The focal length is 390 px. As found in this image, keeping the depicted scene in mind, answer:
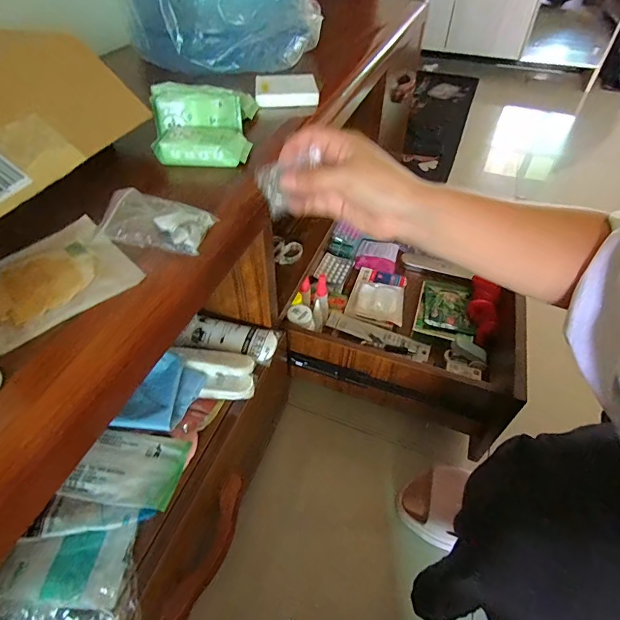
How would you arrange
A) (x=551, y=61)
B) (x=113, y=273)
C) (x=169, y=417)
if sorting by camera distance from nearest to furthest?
(x=113, y=273) < (x=169, y=417) < (x=551, y=61)

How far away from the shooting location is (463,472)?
0.591m

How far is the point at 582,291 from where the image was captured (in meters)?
0.311

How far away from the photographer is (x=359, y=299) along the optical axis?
719 mm

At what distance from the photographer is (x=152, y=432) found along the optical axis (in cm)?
40.7

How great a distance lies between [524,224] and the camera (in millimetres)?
325

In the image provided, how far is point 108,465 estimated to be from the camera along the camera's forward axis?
1.232ft

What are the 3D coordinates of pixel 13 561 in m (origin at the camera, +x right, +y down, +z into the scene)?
(-0.245, 0.208, 0.327)

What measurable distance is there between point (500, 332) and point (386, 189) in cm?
46.4

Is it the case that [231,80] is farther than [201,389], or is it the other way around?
[231,80]

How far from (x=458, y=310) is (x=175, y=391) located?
50.6cm

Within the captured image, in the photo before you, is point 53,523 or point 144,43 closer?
point 53,523

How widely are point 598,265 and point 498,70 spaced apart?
250.3 cm

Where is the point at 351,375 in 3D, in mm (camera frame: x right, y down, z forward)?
(63, 100, 604)

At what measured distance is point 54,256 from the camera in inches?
10.78

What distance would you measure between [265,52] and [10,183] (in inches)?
16.59

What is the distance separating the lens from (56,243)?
283mm

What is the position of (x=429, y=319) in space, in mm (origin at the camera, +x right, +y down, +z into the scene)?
(211, 17, 697)

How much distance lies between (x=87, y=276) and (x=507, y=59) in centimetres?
265.3

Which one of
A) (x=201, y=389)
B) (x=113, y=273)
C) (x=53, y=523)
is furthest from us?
(x=201, y=389)

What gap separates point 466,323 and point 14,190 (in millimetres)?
646

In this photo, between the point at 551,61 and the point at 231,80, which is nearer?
the point at 231,80

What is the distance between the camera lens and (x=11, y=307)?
0.790ft
